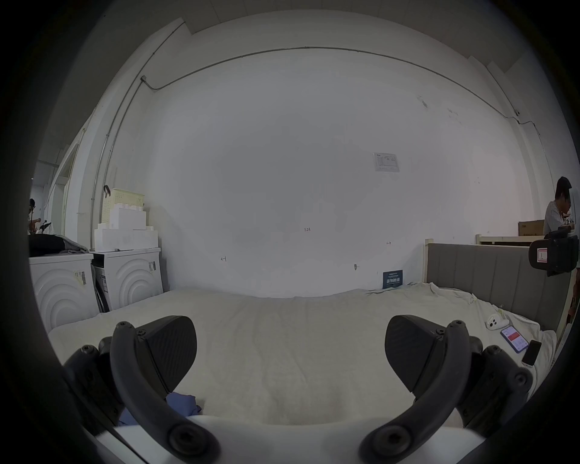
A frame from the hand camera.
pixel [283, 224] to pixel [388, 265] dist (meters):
0.85
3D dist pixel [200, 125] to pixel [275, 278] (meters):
1.57
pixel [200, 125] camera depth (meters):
1.30
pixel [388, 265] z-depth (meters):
1.14
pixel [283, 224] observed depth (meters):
1.21
